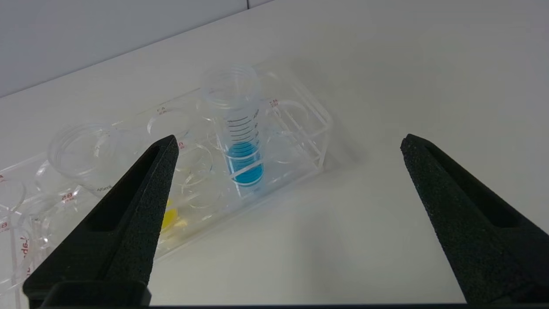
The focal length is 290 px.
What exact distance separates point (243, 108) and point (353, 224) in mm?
143

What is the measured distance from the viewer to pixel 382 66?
339 mm

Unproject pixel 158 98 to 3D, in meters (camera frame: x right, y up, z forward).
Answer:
(-0.129, 0.063, 0.313)

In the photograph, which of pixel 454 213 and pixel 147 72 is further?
pixel 147 72

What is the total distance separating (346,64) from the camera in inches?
13.42

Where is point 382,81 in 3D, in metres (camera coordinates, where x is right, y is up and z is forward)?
(0.123, 0.083, 0.325)

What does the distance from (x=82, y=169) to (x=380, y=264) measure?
278 mm

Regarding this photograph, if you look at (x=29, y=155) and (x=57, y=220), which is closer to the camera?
(x=57, y=220)

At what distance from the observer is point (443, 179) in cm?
9.2

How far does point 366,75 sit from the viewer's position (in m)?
0.331

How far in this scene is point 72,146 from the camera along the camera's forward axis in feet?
0.915

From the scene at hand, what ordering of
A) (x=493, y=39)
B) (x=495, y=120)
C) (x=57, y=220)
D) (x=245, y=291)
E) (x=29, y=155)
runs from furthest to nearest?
(x=493, y=39) → (x=495, y=120) → (x=29, y=155) → (x=57, y=220) → (x=245, y=291)

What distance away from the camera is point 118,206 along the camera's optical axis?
3.15 inches

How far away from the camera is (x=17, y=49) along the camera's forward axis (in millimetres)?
287

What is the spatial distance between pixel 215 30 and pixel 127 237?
354 mm

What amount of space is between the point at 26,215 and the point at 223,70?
9.30 inches

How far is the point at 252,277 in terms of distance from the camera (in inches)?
8.54
